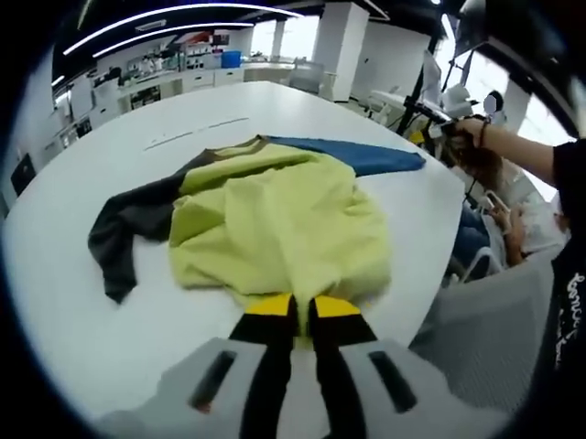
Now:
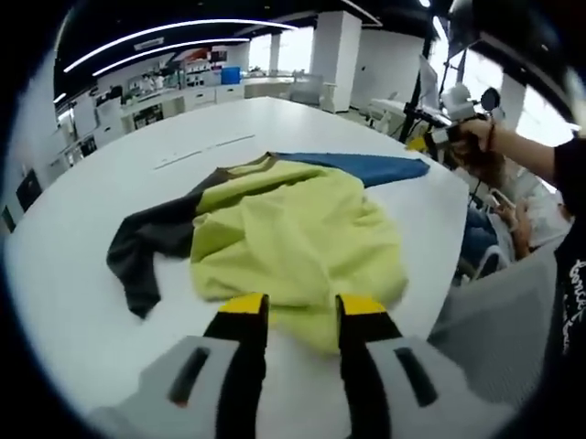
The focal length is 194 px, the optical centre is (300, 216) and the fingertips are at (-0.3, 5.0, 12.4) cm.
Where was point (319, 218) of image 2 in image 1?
[307, 204]
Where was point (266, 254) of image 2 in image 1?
[246, 241]
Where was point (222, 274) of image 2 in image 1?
[201, 260]
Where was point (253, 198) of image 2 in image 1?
[237, 181]
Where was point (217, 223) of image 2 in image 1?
[197, 206]
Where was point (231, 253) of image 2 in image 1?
[209, 238]
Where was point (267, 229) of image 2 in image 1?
[248, 214]
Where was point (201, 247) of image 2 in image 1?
[180, 231]
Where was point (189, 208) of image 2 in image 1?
[172, 189]
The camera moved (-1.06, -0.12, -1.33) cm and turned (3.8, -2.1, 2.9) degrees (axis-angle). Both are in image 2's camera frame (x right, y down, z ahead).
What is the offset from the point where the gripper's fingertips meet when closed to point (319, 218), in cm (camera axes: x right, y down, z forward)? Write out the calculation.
Match in image 1: (307, 204)
Lens distortion: small
Corrected for the turn = (307, 204) rotated by (-3.8, 2.1, -2.9) degrees = (314, 216)
Disparity in x = 314 - 319 = -5 px, too small to triangulate
Depth ≈ 28.2 cm
Right of the camera = (x - centre x) * depth / focal length = (319 - 300) * 28.2 / 194 = 2.8 cm
Down from the camera = (y - centre y) * depth / focal length = (218 - 216) * 28.2 / 194 = 0.3 cm
Offset = (right, down, depth) - fingertips = (2.8, 0.3, 28.2) - (-0.3, 5.0, 12.4) = (3.1, -4.7, 15.8) cm
Between the fingers? no
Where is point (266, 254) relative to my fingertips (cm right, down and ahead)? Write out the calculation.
Match in image 1: (246, 241)
Lens distortion: too large to triangulate
Depth ≈ 20.9 cm
Right of the camera ≈ -3.7 cm
Down from the camera ≈ 4.3 cm
Offset = (right, down, depth) - fingertips = (-3.7, 4.3, 20.9) - (-0.3, 5.0, 12.4) = (-3.4, -0.7, 8.5) cm
Between the fingers? no
